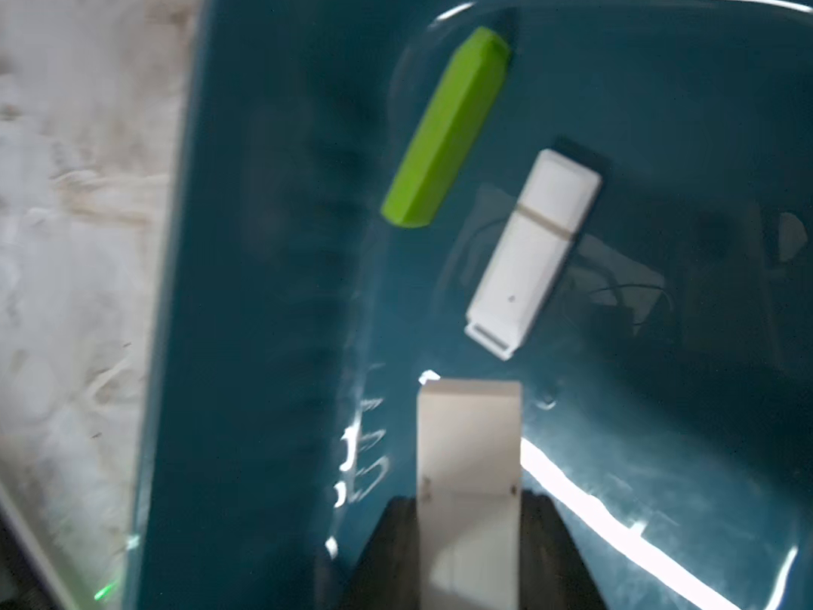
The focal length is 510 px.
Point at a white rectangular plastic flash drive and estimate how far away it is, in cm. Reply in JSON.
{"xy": [560, 186], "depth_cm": 13.5}
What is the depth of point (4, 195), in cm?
28.9
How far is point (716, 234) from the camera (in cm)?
12.4
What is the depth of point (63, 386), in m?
0.261
